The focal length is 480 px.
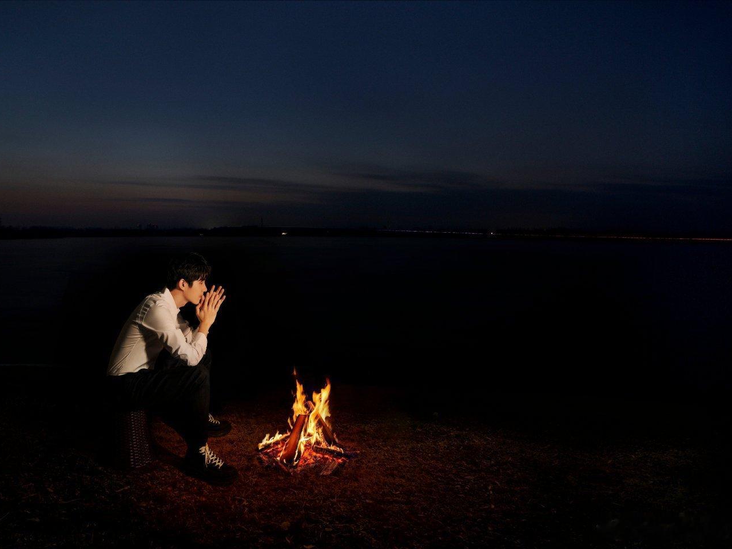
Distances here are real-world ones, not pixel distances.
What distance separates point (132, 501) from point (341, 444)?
2.19m

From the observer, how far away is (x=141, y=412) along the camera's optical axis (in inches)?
181

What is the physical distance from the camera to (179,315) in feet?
17.0

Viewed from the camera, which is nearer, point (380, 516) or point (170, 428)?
point (380, 516)

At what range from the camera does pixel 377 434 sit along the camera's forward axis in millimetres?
5734

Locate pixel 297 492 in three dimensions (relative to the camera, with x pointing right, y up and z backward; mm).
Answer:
(-627, -1995, -4391)

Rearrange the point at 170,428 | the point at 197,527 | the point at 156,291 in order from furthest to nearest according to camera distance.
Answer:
the point at 170,428
the point at 156,291
the point at 197,527

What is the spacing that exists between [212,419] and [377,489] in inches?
88.1

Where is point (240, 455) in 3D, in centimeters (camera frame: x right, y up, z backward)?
(-133, -192, -507)

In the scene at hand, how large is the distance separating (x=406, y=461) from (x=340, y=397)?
2108 millimetres

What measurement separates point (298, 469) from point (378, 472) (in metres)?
0.80

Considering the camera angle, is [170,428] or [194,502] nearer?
[194,502]

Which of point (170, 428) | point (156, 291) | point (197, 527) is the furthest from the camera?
point (170, 428)

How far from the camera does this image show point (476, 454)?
5.30 meters

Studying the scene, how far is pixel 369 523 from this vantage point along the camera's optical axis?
157 inches

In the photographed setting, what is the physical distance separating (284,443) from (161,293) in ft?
6.91

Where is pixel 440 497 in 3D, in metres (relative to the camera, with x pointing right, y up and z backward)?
(0.68, -2.04, -4.43)

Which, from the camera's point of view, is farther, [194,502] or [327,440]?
[327,440]

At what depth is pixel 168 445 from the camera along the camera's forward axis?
16.8ft

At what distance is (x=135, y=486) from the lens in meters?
4.23

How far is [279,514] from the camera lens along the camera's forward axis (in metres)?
4.04

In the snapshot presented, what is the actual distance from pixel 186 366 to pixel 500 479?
322 cm

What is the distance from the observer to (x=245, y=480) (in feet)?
14.9
